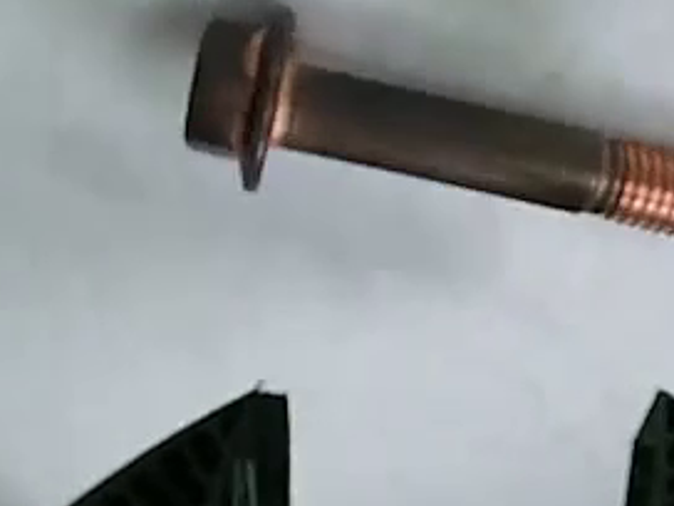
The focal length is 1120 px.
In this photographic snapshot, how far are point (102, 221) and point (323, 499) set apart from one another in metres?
0.071

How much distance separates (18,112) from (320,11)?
48 millimetres

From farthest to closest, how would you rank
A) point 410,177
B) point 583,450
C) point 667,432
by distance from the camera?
point 583,450, point 410,177, point 667,432

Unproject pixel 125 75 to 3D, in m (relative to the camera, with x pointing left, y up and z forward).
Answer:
(0.028, 0.023, 0.147)

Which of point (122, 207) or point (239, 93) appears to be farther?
point (122, 207)

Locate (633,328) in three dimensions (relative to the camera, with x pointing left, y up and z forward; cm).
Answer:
(-4.3, -1.1, 16.1)

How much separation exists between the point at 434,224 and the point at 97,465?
0.095m

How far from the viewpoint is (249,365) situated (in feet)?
0.603

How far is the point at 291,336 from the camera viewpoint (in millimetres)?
176

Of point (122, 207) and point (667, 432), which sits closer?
point (667, 432)

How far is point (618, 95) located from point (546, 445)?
70 millimetres

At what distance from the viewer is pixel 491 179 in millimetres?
138

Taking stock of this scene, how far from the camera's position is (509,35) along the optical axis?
0.131m

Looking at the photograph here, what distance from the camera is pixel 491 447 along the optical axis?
0.609 feet

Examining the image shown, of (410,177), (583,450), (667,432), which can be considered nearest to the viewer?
(667,432)

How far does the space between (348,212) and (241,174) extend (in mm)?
20

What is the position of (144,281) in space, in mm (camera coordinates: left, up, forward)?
(30, -4, 175)

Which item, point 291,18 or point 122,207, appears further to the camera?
point 122,207

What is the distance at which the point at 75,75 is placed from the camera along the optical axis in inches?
5.84

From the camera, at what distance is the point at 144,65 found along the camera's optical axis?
145 millimetres

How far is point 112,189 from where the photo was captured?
0.530 feet

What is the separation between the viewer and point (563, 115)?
138 mm
